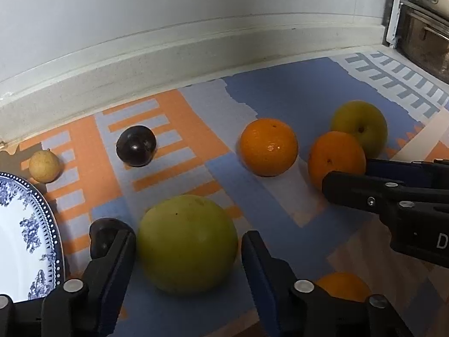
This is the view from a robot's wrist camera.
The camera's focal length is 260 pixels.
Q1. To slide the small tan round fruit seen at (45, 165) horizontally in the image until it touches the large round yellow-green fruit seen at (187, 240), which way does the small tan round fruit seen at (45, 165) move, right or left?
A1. Right.

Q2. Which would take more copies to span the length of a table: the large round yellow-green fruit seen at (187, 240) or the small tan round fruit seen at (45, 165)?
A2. The small tan round fruit.

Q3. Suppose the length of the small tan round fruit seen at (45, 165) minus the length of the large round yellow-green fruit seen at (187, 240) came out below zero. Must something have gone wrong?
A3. No.

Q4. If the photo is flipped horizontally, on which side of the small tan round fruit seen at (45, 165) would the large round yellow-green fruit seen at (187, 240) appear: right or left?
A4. Left.

